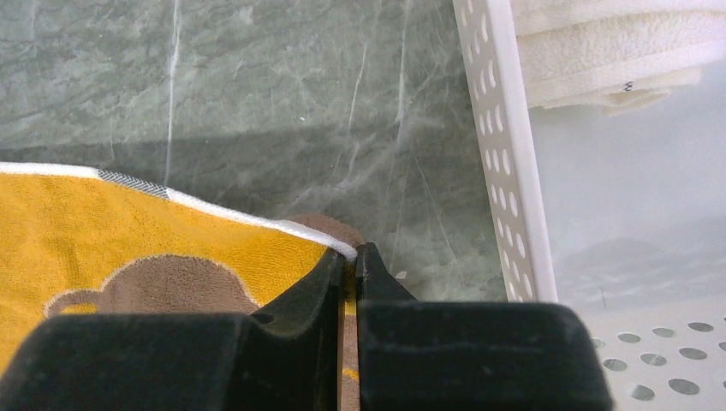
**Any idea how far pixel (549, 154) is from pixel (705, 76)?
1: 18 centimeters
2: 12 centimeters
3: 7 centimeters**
3

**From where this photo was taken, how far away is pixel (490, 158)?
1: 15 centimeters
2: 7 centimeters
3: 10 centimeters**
1

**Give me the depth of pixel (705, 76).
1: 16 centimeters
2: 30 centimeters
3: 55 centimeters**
1

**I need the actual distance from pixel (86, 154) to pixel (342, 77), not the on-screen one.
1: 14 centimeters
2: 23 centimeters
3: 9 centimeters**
1

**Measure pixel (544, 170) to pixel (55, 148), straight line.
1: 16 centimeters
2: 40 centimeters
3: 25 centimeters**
3

